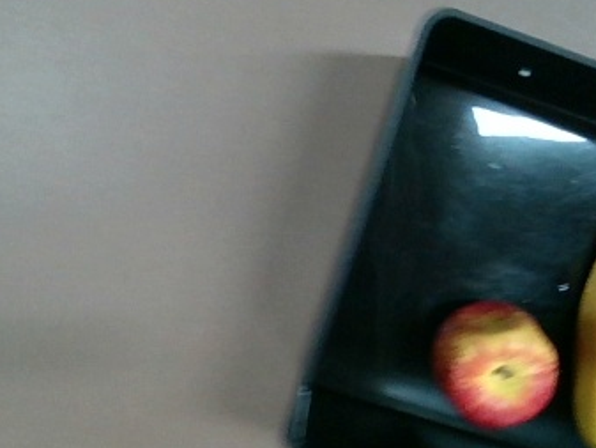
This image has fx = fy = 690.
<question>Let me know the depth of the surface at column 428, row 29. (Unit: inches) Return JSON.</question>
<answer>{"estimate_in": 13.2}</answer>
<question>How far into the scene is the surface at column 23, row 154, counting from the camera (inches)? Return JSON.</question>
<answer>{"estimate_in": 17.3}</answer>
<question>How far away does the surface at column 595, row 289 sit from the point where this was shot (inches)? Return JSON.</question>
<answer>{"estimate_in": 16.9}</answer>
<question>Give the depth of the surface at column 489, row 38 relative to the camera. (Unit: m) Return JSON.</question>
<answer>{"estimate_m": 0.349}</answer>
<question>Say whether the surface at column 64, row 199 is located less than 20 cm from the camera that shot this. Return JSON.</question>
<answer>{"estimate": false}</answer>
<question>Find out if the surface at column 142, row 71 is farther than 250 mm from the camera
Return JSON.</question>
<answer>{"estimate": true}</answer>
